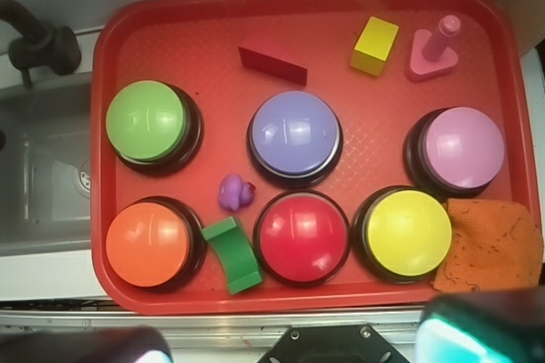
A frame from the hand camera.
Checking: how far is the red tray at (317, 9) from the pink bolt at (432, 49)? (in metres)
~0.119 metres
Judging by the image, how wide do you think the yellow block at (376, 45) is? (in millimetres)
~29 millimetres
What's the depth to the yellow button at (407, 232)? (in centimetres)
~26.7 centimetres
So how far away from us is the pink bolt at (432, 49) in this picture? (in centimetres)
~28.2 centimetres
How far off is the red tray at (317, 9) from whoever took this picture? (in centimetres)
~31.0 centimetres
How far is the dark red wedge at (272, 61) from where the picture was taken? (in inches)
~11.3 inches
